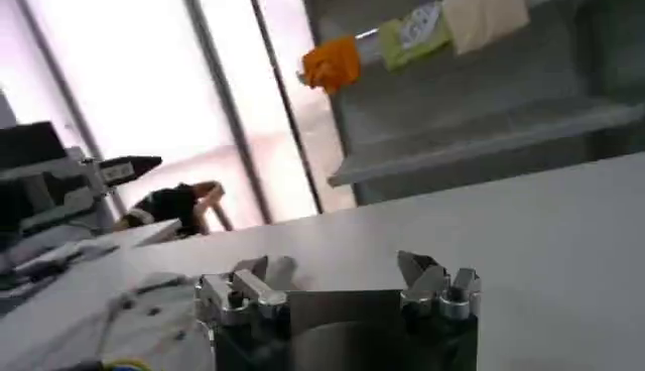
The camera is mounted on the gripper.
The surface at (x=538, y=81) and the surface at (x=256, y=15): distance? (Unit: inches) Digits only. 40.0
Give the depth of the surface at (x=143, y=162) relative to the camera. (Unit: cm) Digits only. 27.8
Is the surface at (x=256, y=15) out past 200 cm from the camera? no
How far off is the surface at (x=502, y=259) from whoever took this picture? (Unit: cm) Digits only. 32.2
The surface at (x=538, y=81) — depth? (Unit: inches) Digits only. 47.6
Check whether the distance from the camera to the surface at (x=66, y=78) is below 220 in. yes
